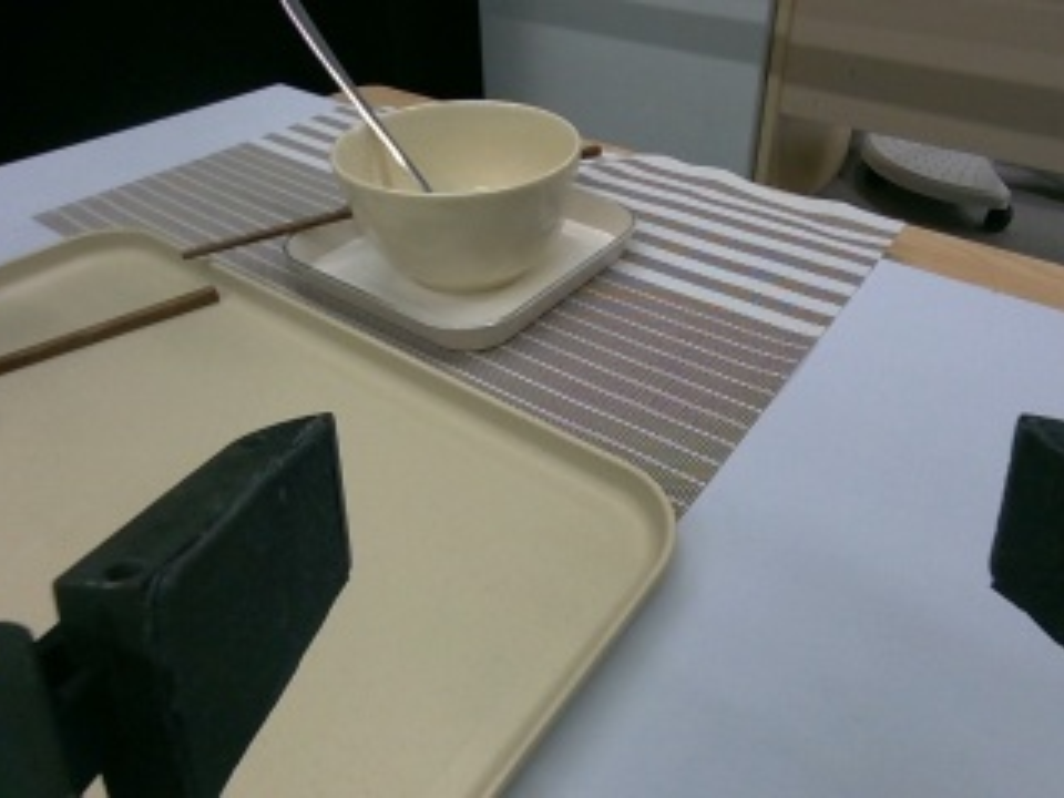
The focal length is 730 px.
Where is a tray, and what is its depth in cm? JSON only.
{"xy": [510, 523], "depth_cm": 25.4}
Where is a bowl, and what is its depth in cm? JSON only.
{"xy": [467, 237], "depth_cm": 32.7}
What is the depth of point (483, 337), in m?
0.33
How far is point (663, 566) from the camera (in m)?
0.23
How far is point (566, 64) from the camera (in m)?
1.58
